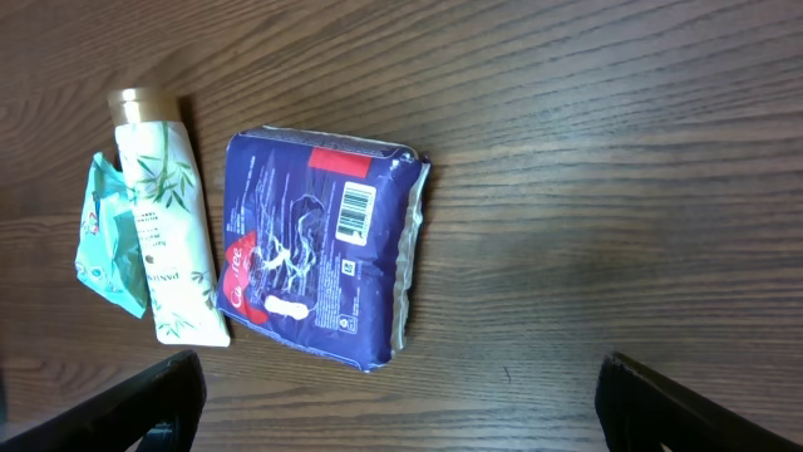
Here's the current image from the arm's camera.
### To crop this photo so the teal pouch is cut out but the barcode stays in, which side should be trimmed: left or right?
left

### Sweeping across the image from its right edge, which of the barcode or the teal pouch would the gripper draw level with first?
the barcode

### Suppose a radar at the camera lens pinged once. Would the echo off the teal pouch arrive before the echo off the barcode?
no

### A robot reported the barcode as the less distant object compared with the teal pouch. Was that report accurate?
yes

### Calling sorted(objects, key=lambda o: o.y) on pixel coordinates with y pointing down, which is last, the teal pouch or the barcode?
the teal pouch

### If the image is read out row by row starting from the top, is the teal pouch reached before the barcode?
no

